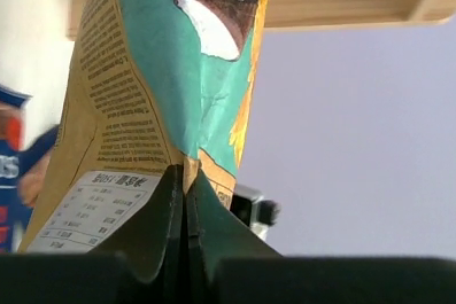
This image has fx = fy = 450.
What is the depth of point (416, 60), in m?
0.94
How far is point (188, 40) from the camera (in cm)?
14.4
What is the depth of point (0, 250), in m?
0.36
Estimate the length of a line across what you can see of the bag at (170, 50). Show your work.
Real span ≈ 6.7 cm
Edges: (80, 28), (254, 71)
Span in pixels = √((254 - 80)² + (71 - 28)²) = 179 px
